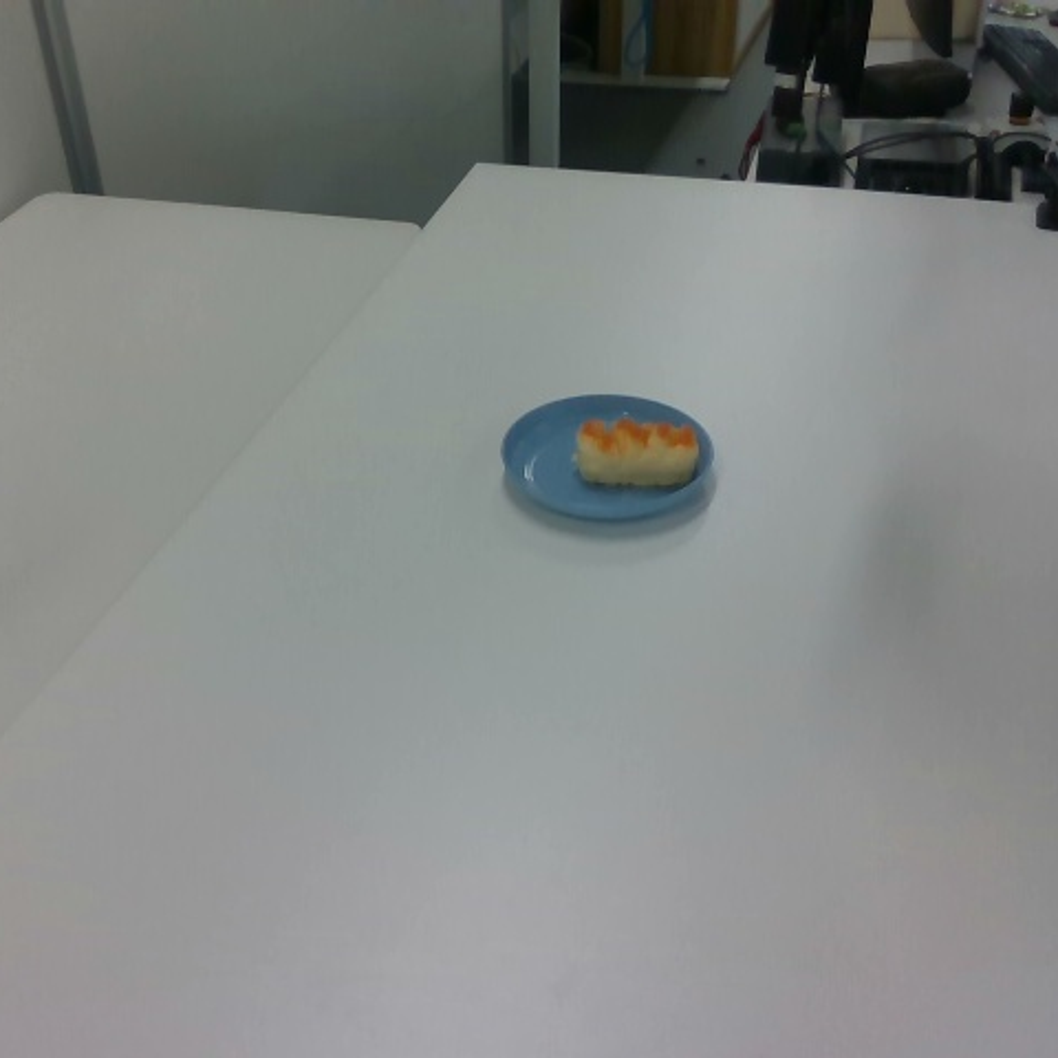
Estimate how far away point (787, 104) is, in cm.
103.4
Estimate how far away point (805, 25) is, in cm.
98.5
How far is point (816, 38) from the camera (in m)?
1.010
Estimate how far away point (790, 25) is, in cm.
98.8
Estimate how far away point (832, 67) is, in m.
1.100
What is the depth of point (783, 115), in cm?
104.8
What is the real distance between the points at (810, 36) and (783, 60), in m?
0.034
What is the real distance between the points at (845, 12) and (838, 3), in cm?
4.9
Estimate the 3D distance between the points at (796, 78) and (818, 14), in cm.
4.8
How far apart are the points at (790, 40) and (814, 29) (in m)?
0.020
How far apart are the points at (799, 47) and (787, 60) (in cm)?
1.3
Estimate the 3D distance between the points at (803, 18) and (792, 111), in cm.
7.8
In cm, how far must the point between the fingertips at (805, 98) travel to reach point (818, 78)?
4.3
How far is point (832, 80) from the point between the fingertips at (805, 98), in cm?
4.4
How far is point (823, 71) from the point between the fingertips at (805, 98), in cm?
4.4
